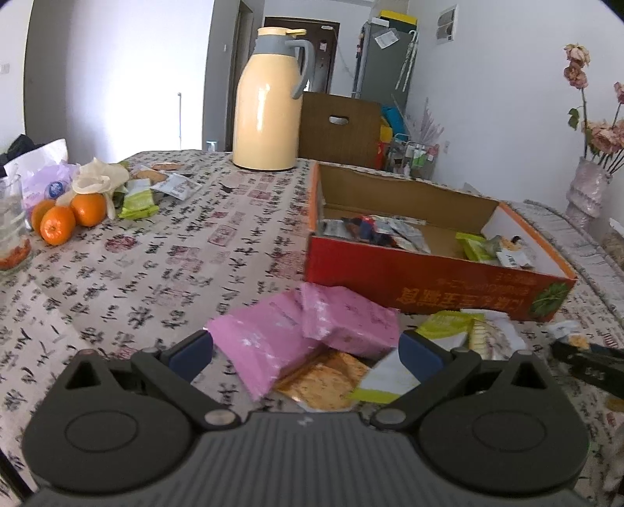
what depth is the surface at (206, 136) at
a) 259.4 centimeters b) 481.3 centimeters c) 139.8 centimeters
a
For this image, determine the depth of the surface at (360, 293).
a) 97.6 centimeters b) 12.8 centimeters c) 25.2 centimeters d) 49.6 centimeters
c
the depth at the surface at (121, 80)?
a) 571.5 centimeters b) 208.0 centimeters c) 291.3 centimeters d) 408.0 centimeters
b
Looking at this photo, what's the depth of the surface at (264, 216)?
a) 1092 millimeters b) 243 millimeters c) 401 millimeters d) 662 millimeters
c
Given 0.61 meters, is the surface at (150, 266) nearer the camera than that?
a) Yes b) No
a
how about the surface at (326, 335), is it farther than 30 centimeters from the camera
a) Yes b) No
b
